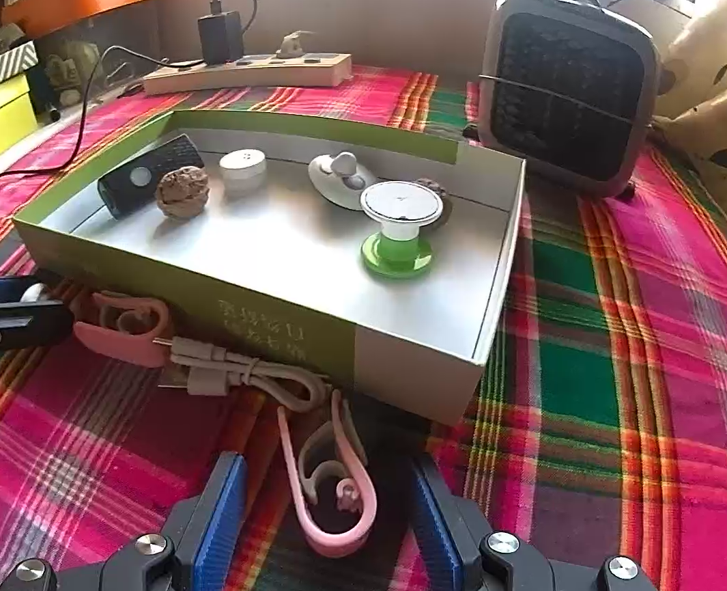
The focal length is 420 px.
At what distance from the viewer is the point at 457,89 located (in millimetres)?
439

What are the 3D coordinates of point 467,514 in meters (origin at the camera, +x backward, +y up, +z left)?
(-0.085, -0.049, -0.025)

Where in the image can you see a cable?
[244, 374]

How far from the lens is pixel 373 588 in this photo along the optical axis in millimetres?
96

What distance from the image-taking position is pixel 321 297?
0.572 feet

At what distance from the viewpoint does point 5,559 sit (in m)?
0.082

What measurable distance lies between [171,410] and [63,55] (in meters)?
0.657

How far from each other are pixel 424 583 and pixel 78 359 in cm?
15.9

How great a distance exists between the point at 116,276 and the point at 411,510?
147mm

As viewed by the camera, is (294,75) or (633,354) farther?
(294,75)

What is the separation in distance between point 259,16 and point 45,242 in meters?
0.542

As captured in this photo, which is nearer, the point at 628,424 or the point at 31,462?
the point at 31,462

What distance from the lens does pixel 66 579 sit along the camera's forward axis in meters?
0.053

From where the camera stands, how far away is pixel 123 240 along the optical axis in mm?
205

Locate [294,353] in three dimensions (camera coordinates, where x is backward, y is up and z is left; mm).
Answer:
(-137, -19, 23)

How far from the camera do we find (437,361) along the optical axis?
0.376ft

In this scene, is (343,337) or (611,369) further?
(611,369)

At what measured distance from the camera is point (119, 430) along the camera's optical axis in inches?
4.97
